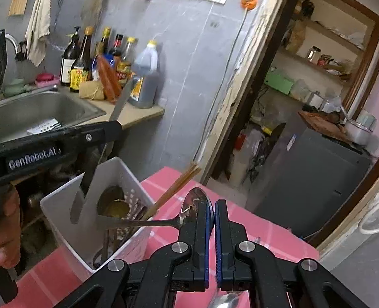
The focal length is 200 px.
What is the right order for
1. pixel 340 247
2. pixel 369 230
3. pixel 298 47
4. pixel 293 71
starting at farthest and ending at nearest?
pixel 293 71 > pixel 298 47 > pixel 340 247 > pixel 369 230

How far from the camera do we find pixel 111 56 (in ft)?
2.454

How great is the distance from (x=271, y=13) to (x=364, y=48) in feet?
4.961

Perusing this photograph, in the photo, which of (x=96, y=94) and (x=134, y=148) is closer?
(x=96, y=94)

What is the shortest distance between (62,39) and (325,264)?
1.620 meters

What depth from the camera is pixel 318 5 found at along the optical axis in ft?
4.076

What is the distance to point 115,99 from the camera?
0.693 metres

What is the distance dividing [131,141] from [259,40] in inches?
27.65

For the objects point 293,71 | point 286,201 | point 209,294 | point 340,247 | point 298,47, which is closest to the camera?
point 209,294

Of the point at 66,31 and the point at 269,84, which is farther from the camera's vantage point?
the point at 269,84

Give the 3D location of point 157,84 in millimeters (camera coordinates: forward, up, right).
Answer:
(779, 274, -131)

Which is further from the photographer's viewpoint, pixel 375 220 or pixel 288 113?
pixel 288 113

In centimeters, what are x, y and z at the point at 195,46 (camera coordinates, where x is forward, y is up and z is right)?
(65.7, 38.3, 1.4)

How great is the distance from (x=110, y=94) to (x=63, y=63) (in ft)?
0.972

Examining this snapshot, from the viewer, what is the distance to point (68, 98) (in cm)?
66.0

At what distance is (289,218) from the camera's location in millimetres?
1142

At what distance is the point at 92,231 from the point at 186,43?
669 mm

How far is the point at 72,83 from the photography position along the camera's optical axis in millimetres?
679

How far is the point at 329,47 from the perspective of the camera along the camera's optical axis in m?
1.388

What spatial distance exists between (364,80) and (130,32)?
5.992ft

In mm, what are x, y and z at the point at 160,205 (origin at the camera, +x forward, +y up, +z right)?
(212, -54, -31)

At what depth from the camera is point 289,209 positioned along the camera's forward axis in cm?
112.2

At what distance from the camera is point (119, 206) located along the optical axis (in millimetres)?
239
